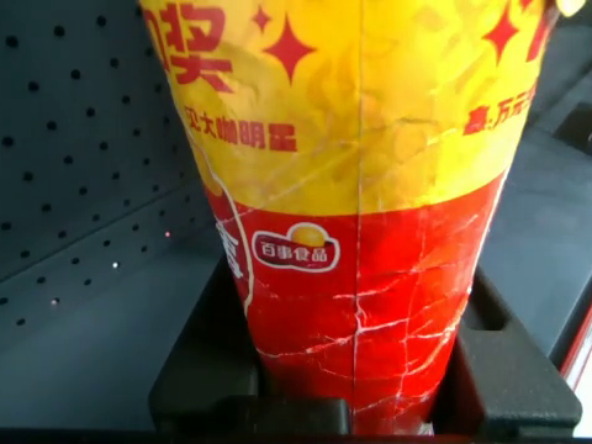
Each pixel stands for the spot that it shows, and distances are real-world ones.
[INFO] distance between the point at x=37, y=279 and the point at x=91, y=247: 4 cm.
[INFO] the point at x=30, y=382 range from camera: 27 cm.
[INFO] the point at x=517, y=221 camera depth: 41 cm.
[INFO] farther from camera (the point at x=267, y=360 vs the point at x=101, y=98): The point at x=101, y=98.
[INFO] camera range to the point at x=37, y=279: 28 cm.
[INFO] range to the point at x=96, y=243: 31 cm.
